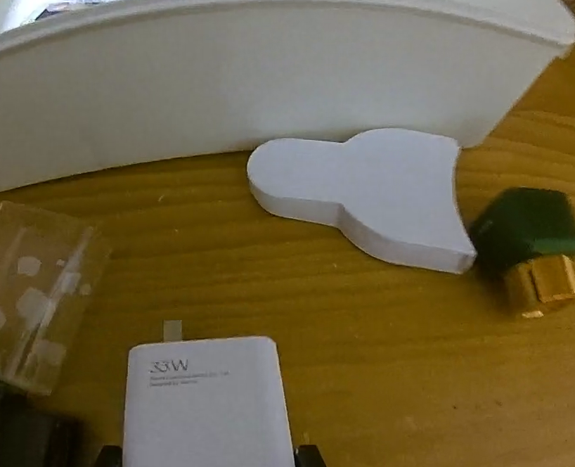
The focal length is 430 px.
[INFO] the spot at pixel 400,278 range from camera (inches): 7
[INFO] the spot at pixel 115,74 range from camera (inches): 5
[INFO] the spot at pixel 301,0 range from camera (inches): 4
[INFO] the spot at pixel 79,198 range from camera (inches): 7
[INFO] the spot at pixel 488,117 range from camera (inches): 7
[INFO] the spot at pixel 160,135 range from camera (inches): 6
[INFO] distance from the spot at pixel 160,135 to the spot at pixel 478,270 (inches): 6
